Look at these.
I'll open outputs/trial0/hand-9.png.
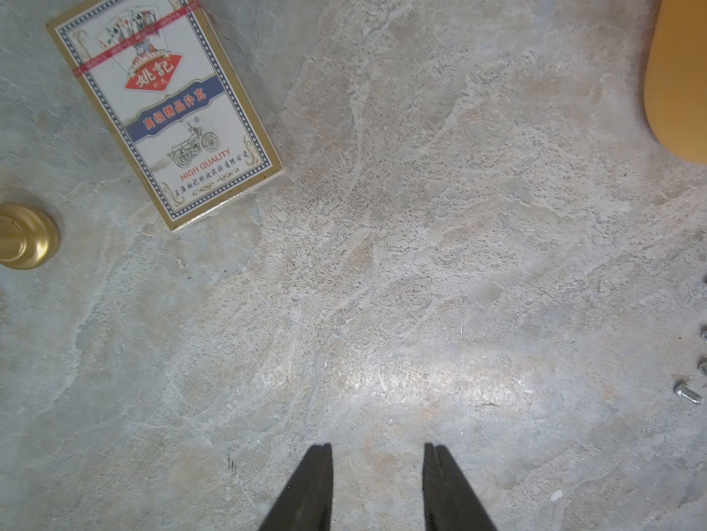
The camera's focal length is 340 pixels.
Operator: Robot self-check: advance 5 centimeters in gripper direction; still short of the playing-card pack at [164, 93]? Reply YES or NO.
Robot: YES
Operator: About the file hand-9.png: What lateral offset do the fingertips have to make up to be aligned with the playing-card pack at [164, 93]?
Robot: left 9.1 centimeters
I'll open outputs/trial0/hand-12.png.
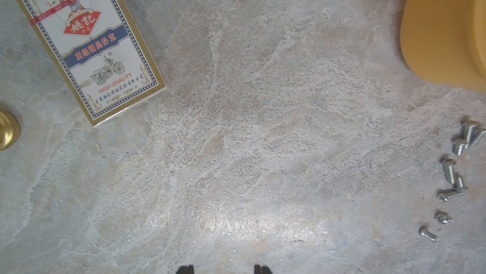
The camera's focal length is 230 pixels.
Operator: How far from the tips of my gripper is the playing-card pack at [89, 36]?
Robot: 15.2 centimeters
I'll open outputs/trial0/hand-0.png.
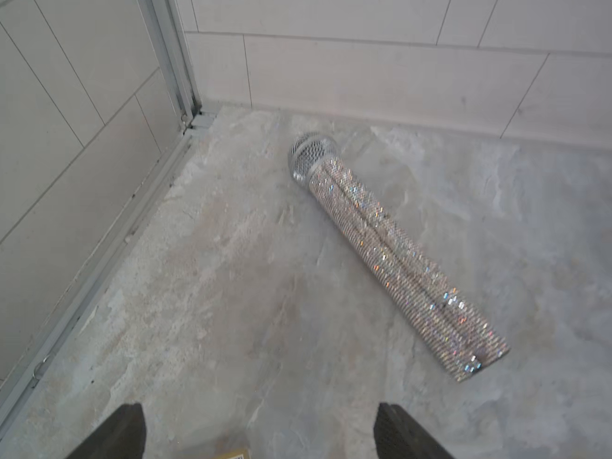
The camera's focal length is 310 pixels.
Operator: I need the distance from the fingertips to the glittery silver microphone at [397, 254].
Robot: 16.1 centimeters
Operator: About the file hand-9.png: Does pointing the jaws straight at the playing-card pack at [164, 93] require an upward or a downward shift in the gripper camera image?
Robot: up
